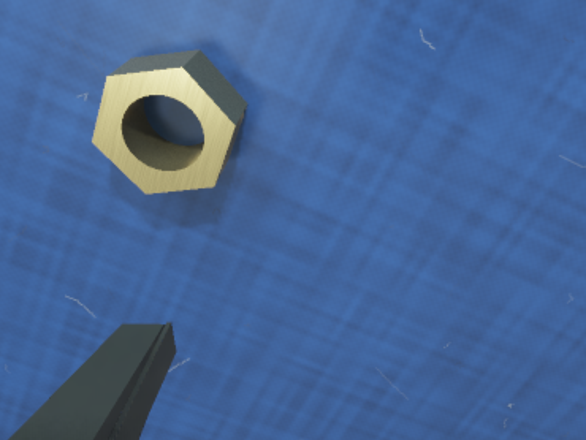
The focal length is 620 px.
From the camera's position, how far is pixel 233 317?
0.826 feet

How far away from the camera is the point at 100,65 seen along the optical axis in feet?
0.677

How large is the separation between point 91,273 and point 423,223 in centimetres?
12.7

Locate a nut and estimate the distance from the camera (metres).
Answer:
(146, 144), 0.207 metres

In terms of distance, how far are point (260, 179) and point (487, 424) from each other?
0.148 m

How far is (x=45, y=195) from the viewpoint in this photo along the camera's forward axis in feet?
0.766

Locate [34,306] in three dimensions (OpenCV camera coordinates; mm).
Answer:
(-100, 33, 260)

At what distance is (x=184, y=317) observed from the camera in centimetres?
25.4

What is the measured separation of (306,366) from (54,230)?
0.360 feet

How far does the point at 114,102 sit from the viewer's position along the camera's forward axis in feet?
0.623

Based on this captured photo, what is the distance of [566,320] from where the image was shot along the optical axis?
0.768 ft

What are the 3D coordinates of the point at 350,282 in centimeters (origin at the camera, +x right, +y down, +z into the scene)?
(2.2, 2.4, 23.7)

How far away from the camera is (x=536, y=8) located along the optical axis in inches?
7.05

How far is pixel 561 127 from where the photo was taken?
7.72 inches
